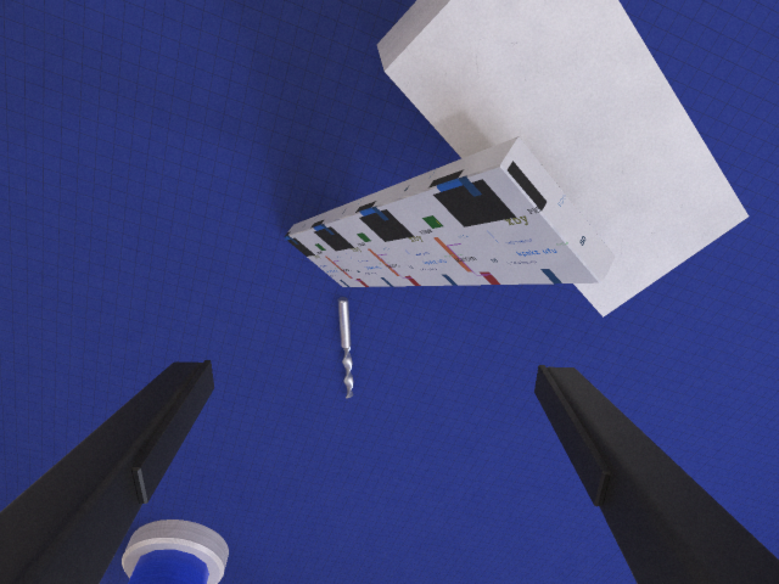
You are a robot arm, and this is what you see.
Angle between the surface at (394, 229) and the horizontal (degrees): 51 degrees
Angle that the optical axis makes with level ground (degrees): 60 degrees
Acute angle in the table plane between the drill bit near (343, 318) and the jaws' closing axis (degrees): 88 degrees
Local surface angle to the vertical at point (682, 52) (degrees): 90 degrees
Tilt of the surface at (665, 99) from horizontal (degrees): 0 degrees
